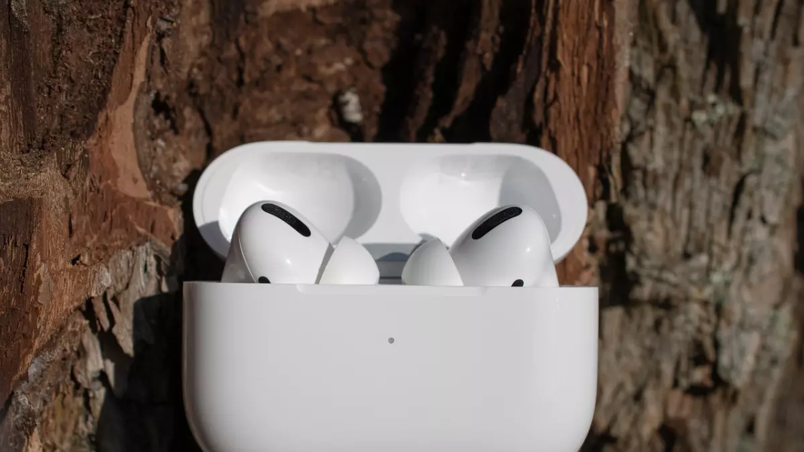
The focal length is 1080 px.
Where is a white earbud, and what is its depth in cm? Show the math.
Location: (489, 253)
Endpoints: (402, 271), (548, 242)
Apparent size = sqrt((548 - 402)^2 + (271 - 242)^2) = 149 px
Real size ≈ 2.2 cm
Distance = focal length * real size / apparent size = 1080 * 2.2 / 149 = 15.9 cm
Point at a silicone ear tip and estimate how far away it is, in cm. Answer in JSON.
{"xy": [350, 264], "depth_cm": 16.2}
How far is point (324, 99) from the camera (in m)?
0.201
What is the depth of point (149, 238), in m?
0.183
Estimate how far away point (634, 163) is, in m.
0.190
